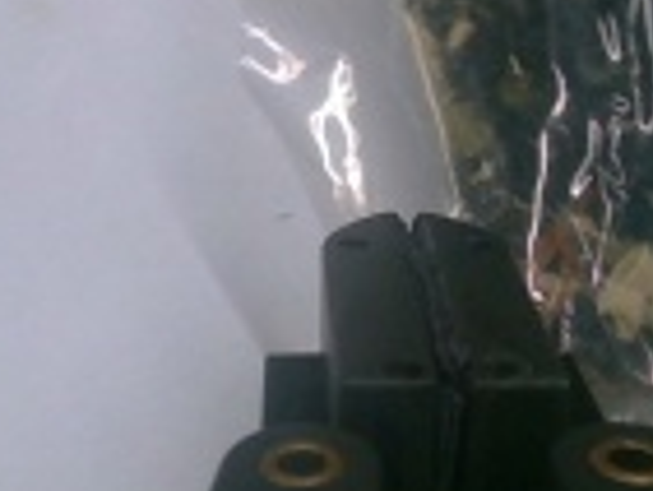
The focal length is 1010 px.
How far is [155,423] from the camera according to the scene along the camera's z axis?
126 mm

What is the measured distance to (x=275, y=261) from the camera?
0.450 ft

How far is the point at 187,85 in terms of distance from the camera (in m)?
0.152

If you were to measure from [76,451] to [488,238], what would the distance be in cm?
6.0

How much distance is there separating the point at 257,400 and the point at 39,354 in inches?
1.16

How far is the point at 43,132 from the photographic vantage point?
149mm

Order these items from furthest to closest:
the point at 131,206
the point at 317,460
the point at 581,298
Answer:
the point at 131,206
the point at 581,298
the point at 317,460

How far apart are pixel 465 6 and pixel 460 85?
12 mm

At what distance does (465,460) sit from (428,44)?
0.059m

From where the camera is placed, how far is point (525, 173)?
103 millimetres

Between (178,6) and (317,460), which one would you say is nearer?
(317,460)

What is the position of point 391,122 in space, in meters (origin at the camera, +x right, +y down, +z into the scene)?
(0.009, -0.018, 0.148)

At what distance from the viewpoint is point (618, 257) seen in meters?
0.096

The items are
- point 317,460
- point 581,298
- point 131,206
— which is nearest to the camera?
point 317,460

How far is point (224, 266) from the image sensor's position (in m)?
0.137

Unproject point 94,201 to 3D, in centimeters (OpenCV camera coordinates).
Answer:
(-3.3, -0.6, 14.3)

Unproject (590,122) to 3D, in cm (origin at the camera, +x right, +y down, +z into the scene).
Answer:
(2.7, -1.3, 10.2)

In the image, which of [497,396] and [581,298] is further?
[581,298]

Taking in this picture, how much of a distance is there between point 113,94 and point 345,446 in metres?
0.095

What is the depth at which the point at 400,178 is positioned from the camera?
141mm

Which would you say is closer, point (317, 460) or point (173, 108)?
point (317, 460)

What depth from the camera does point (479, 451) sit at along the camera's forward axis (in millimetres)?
76
